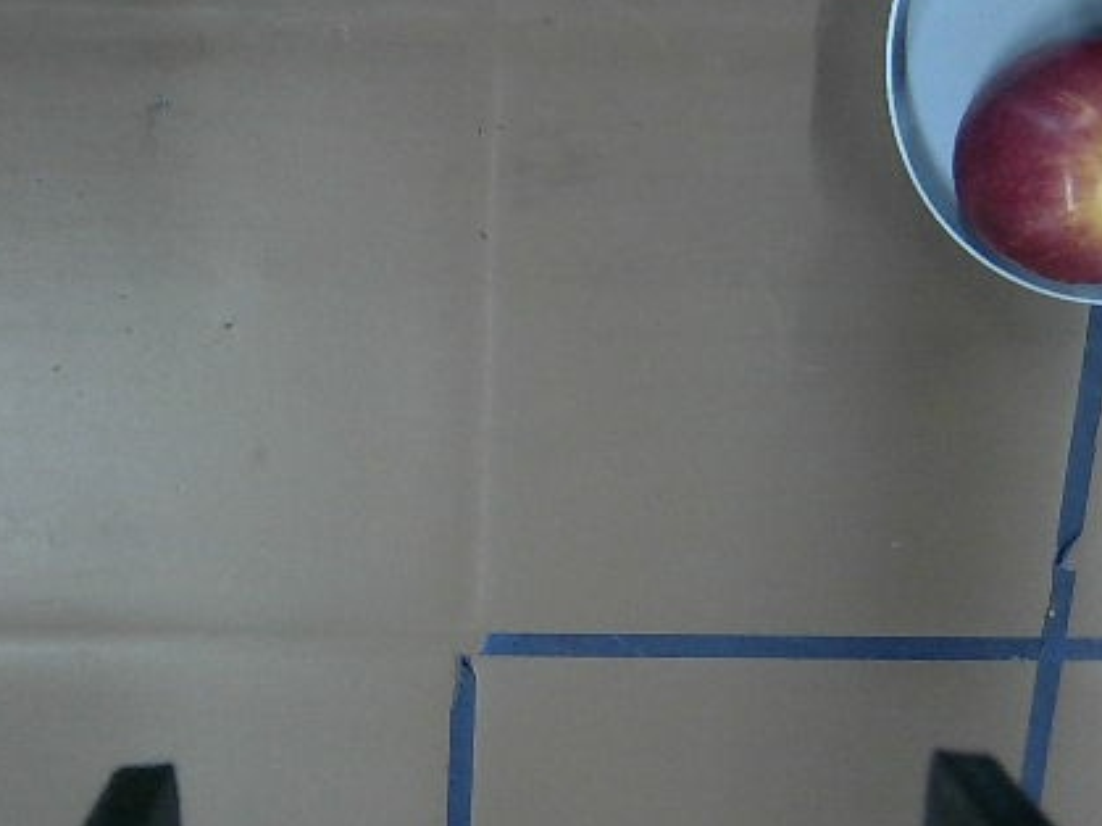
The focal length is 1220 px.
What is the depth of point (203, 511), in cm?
47.0
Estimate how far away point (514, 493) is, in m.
0.470
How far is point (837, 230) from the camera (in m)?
0.449
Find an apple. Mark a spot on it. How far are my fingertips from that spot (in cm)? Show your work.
Where the fingertips would meet: at (545, 791), depth ≈ 16.0 cm
Apple: at (1090, 156), depth ≈ 37.7 cm
Ahead = object depth − fingertip depth = 37.7 − 16.0 = 21.7 cm
Right of the fingertips ≈ 18.5 cm
Down from the fingertips ≈ -11.8 cm
Distance = √(ahead² + right² + down²) = √(21.7² + 18.5² + (-11.8)²) = 30.9 cm
